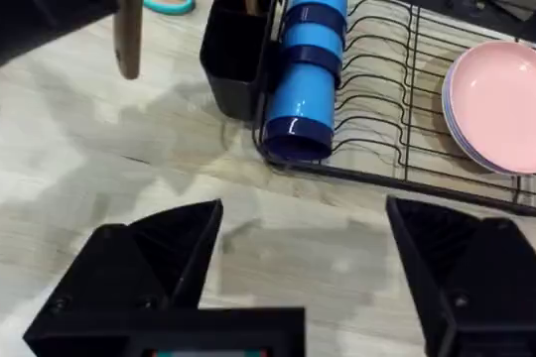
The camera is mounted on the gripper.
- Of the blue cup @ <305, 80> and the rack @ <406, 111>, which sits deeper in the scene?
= rack
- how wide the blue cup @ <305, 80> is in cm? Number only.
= 6.6
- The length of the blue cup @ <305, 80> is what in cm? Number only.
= 10.3
